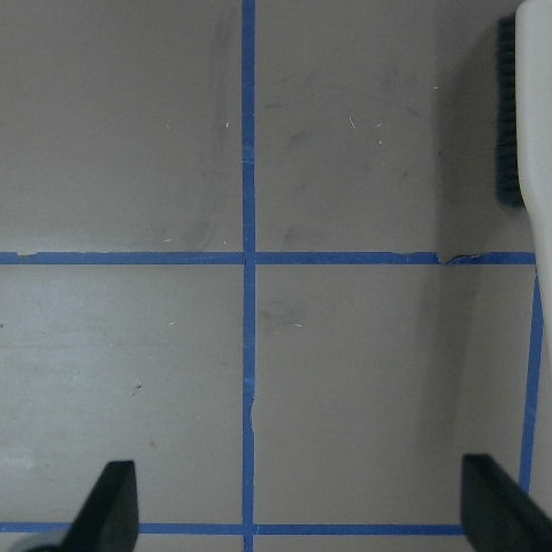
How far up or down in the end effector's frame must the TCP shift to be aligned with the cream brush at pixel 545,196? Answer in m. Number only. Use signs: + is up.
0.092

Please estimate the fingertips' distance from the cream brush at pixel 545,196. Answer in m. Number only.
0.306

